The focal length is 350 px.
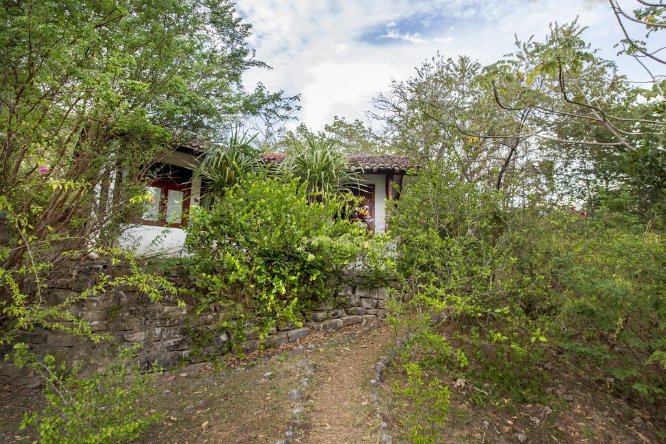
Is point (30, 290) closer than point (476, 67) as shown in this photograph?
Yes

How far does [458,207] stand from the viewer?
5570mm

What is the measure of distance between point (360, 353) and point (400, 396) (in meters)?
1.26

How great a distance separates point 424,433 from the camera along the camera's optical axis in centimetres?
336

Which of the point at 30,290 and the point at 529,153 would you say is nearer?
the point at 30,290

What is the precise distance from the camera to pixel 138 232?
6.74m

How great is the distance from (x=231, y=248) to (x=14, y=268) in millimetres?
2527

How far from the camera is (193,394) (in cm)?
414

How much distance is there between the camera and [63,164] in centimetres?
402

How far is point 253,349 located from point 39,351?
9.11 feet

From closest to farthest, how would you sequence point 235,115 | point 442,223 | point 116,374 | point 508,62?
1. point 116,374
2. point 508,62
3. point 442,223
4. point 235,115

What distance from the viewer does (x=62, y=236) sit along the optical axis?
461 cm

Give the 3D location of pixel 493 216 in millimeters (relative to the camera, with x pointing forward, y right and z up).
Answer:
(6051, 2751, 89)

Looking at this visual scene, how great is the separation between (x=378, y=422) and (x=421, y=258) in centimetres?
231

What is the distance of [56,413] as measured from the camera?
3830 mm

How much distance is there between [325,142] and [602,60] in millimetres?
4765

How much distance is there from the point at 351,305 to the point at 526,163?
7.86 metres

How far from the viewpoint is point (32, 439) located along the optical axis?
330 cm

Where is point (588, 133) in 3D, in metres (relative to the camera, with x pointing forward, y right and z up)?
(9.88, 7.15, 2.48)

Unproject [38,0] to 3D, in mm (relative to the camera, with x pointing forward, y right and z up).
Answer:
(3365, -2815, 2110)

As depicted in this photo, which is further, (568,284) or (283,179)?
(283,179)

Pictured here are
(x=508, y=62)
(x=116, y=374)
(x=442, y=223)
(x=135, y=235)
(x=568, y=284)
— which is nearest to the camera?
(x=116, y=374)

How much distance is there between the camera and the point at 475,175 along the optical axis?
9539 millimetres
